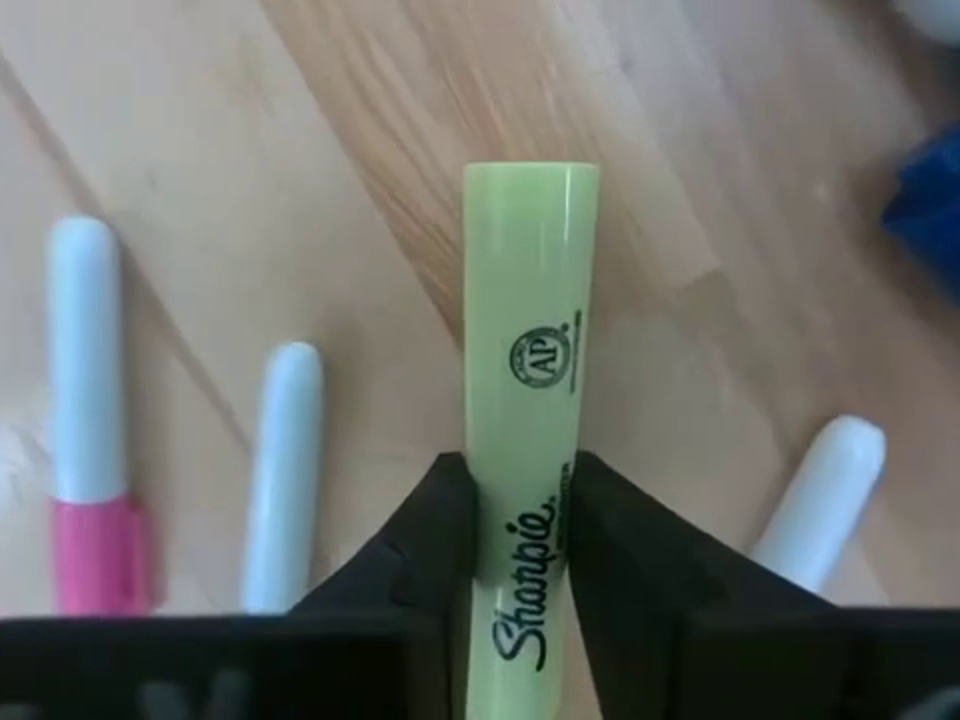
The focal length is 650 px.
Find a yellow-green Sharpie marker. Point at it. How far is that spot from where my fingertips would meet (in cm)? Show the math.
Where the fingertips would meet: pixel (516, 472), depth: about 10.9 cm
Yellow-green Sharpie marker: pixel (527, 343), depth: about 8.9 cm
Ahead = object depth - fingertip depth = 8.9 - 10.9 = -2.0 cm
Right of the fingertips: about -0.1 cm
Down from the fingertips: about -2.1 cm
Straight-line distance = sqrt(ahead^2 + right^2 + down^2) = sqrt((-2.0)^2 + (-0.1)^2 + (-2.1)^2) = 2.9 cm
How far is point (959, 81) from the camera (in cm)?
9.1
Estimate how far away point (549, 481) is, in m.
0.094
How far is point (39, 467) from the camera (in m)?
0.130
